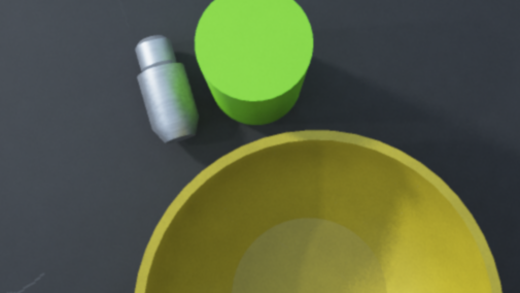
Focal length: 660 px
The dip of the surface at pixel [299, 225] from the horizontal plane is 0 deg.
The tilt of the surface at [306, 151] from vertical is 19 deg.
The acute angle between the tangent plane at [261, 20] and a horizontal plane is 0 deg.
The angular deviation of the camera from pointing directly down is 5 deg.
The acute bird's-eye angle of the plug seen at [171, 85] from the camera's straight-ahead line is 14 deg.
